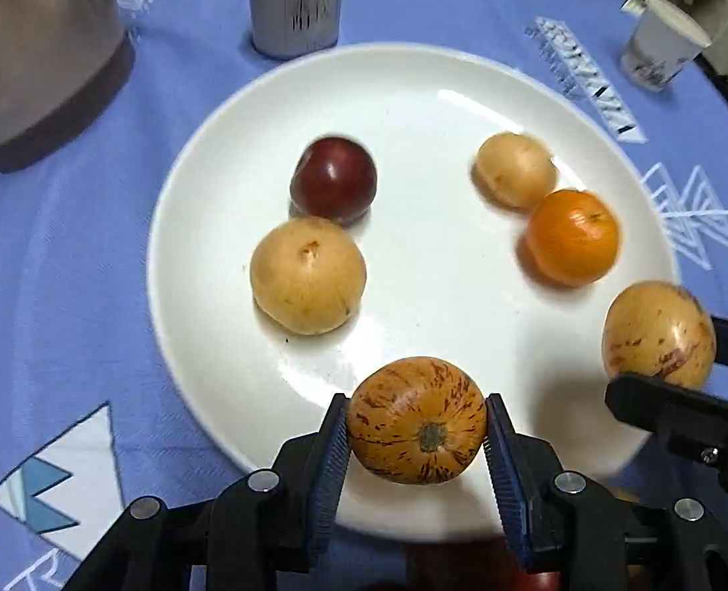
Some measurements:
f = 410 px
1. The spot at 628,240 and the spot at 145,384: which one is nearer to the camera?
A. the spot at 628,240
B. the spot at 145,384
B
2. The spot at 611,329 and the spot at 545,356: which one is nearer to the camera?
A. the spot at 545,356
B. the spot at 611,329
B
3. The spot at 508,181 and the spot at 268,236: which one is nearer to the camera?
A. the spot at 268,236
B. the spot at 508,181
A
4. Camera-to-spot at 319,543 range?
A. 5.0 centimetres
B. 7.3 centimetres
C. 10.7 centimetres
B
